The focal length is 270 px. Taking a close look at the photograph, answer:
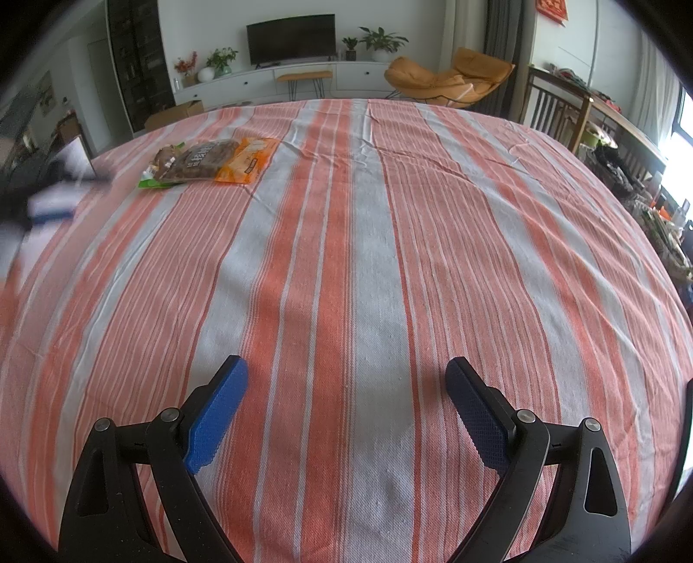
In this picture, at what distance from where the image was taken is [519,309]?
13.2cm

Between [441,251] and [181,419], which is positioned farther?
[441,251]

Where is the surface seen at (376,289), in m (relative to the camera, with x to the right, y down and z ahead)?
(0.017, 0.001, 0.141)

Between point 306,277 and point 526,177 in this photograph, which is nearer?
point 306,277

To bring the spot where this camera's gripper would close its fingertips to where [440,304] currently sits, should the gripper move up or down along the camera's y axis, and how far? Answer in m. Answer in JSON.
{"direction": "up", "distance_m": 0.028}

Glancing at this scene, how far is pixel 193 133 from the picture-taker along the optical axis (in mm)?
375

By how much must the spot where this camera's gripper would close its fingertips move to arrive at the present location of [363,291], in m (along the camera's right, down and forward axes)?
(0.009, -0.035, 0.011)

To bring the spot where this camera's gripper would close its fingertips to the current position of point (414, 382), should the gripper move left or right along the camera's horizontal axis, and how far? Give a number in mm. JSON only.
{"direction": "right", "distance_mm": 30}

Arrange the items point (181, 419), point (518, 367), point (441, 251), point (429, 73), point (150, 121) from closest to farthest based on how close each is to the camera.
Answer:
point (181, 419) → point (518, 367) → point (441, 251) → point (429, 73) → point (150, 121)

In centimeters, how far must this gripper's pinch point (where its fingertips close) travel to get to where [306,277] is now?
5.0

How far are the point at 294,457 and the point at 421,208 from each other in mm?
178

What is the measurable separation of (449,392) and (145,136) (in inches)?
29.86

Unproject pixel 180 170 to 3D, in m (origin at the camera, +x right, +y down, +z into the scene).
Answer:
(-0.172, -0.124, 0.225)

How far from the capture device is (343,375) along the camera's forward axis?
112 millimetres

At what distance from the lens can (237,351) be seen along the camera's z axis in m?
0.116

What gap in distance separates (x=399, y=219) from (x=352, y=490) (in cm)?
16.3

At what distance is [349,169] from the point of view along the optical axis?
8.82 inches

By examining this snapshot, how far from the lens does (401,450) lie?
0.091 meters

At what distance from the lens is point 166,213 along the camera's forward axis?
0.194m

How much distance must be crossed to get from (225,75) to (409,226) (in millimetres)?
3252

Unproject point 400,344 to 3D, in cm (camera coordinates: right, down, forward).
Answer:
(2.7, 2.7, 12.2)

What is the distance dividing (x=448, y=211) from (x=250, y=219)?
14.7 cm

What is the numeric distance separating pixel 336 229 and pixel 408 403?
115 mm

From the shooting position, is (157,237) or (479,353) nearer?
(479,353)

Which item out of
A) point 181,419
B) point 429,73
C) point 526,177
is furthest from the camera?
point 429,73

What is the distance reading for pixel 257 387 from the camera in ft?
0.353

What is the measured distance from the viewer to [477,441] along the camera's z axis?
2.88 inches
